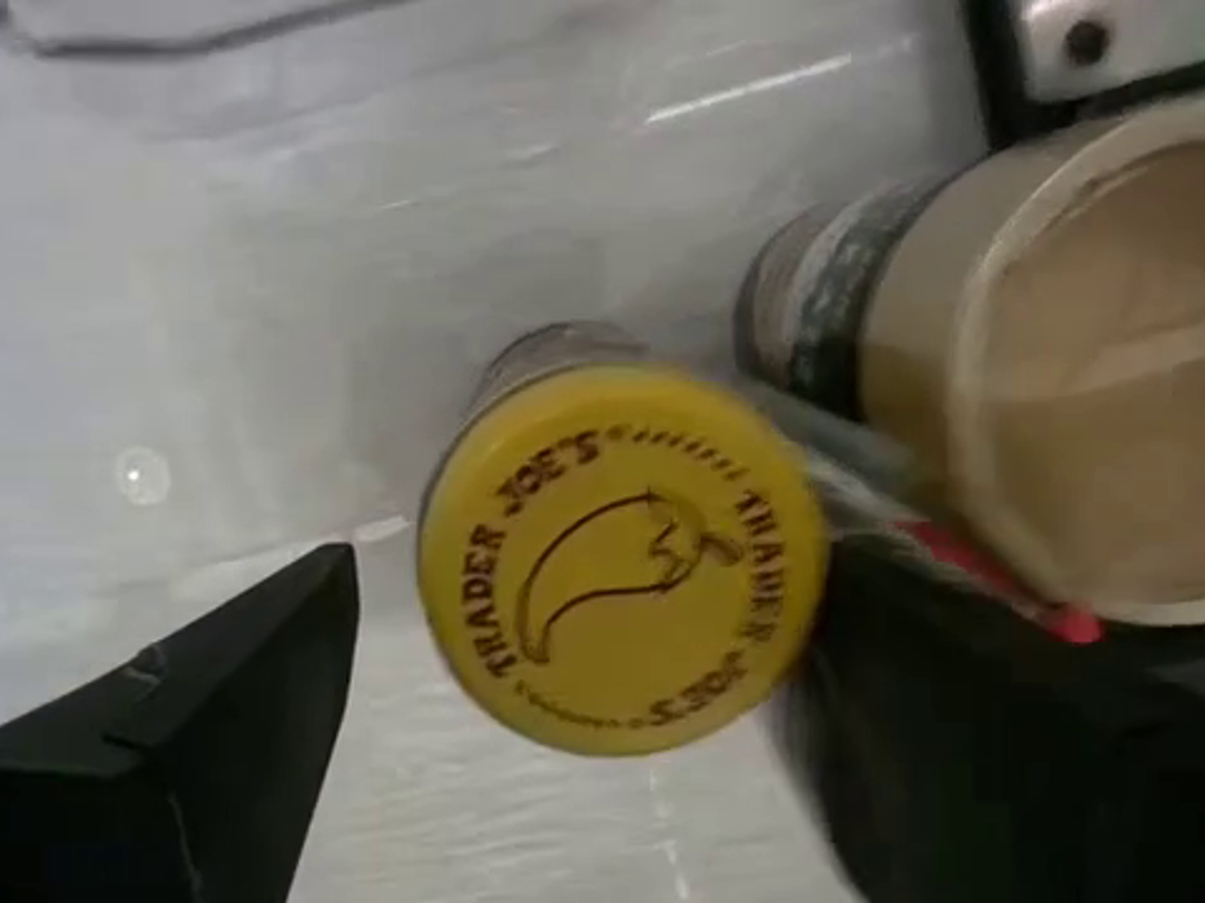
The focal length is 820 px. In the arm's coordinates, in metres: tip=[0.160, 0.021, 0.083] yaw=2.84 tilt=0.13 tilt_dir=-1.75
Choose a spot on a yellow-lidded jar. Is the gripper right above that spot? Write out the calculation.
Yellow-lidded jar: pixel (623, 590)
Where the gripper would land: (604, 588)
Error right in the picture ≈ 0.001 m
Error up in the picture ≈ 0.006 m
Picture right, in the arm's axes = (cos(yaw), sin(yaw)) = (cos(2.84), sin(2.84)) = (-0.955, 0.297)
Picture up, in the arm's axes = (-sin(yaw), cos(yaw)) = (-0.297, -0.955)
Move = error right * picture right + error up * picture up = 0.001 * (-0.955, 0.297) + 0.006 * (-0.297, -0.955) = (-0.003, -0.005) m
New position = tip + move = (0.160, 0.021) + (-0.003, -0.005) = (0.157, 0.016) m
Length of the move = sqrt((-0.003)^2 + (-0.005)^2) = 0.006 m
Lined up (within 0.02 m)? 0.006 < 0.02, so yes
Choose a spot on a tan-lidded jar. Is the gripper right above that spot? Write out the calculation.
Tan-lidded jar: pixel (1146, 377)
Where the gripper would land: (604, 588)
Error right in the picture ≈ 0.063 m
Error up in the picture ≈ 0.030 m
Picture right, in the arm's axes = (cos(yaw), sin(yaw)) = (cos(2.84), sin(2.84)) = (-0.955, 0.297)
Picture up, in the arm's axes = (-sin(yaw), cos(yaw)) = (-0.297, -0.955)
Move = error right * picture right + error up * picture up = 0.063 * (-0.955, 0.297) + 0.030 * (-0.297, -0.955) = (-0.069, -0.010) m
New position = tip + move = (0.160, 0.021) + (-0.069, -0.010) = (0.091, 0.011) m
Length of the move = sqrt((-0.069)^2 + (-0.010)^2) = 0.070 m
Lined up (within 0.02 m)? 0.070 >= 0.02, so no
